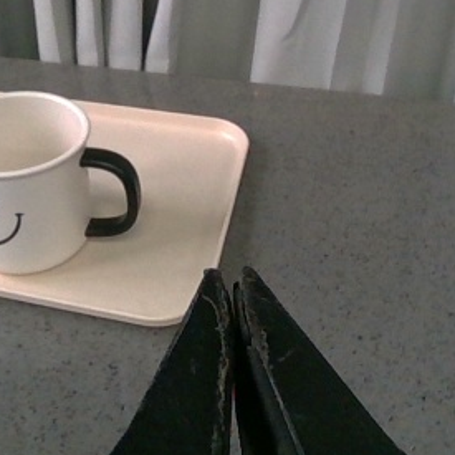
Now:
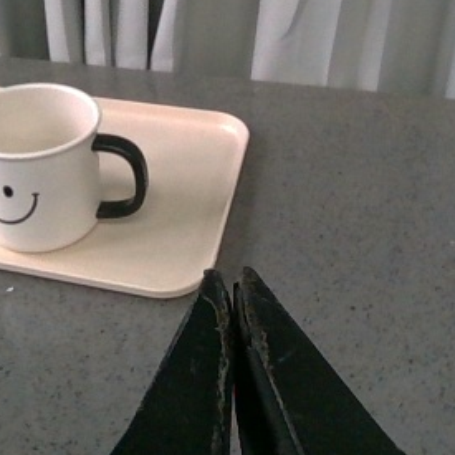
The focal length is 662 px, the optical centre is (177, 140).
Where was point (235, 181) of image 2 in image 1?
[234, 194]
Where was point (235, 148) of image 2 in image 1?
[234, 158]
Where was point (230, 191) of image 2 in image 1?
[229, 205]
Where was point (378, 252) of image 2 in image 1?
[386, 273]
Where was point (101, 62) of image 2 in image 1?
[93, 62]
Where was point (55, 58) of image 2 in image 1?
[45, 58]
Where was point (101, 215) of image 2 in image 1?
[91, 234]
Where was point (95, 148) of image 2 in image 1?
[83, 163]
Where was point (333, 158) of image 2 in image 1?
[337, 168]
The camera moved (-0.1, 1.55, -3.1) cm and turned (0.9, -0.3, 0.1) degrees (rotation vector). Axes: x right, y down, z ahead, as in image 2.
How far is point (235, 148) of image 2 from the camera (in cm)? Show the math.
In image 1: (234, 158)
Lens distortion: small
Corrected for the turn = (234, 158) rotated by (-0.9, 0.3, -0.1) degrees = (238, 168)
Disparity in y = 168 - 148 = 20 px
Pixels from centre = 168 - 140 = 28 px
Depth = (focal length * move down - pixels from centre * move ahead) / disparity = (662 * 1.55 - 28 * (-3.1)) / 20 = (1026.1 - (-86.8)) / 20 = 1112.9 / 20 = 55.6 cm
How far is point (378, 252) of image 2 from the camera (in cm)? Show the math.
In image 1: (386, 273)
Lens distortion: small
Corrected for the turn = (386, 273) rotated by (-0.9, 0.3, -0.1) degrees = (391, 284)
Disparity in y = 284 - 252 = 32 px
Pixels from centre = 284 - 140 = 144 px
Depth = (focal length * move down - pixels from centre * move ahead) / disparity = (662 * 1.55 - 144 * (-3.1)) / 32 = (1026.1 - (-446.4)) / 32 = 1472.5 / 32 = 46.0 cm
